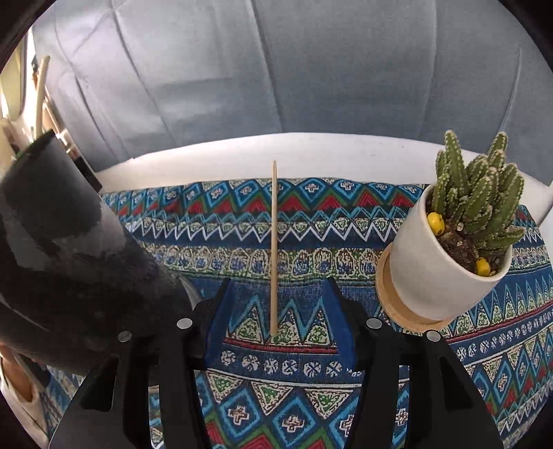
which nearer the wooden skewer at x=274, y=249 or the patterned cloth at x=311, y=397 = patterned cloth
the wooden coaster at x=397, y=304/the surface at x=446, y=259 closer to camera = surface at x=446, y=259
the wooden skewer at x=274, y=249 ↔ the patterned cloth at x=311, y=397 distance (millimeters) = 118
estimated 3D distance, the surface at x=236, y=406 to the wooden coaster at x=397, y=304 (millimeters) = 131
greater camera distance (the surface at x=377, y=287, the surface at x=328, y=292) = surface at x=377, y=287
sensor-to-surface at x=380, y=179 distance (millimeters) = 296
